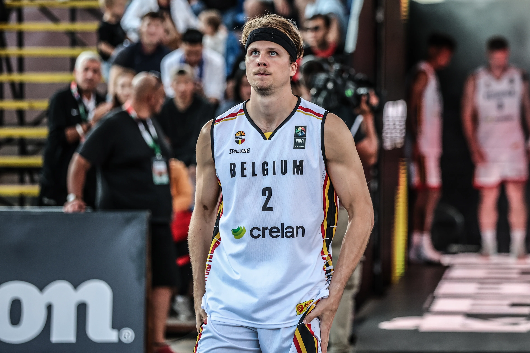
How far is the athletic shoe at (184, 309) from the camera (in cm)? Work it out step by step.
Edge pixels: (182, 295), (182, 320)
Real size across the line of sight ≈ 24.2 cm
Size in the image = 320 - 295 = 25 px
Focal length ≈ 1420 px
Depth = focal length × real size / size in the image = 1420 × 24.2 / 25 = 1374.6 cm
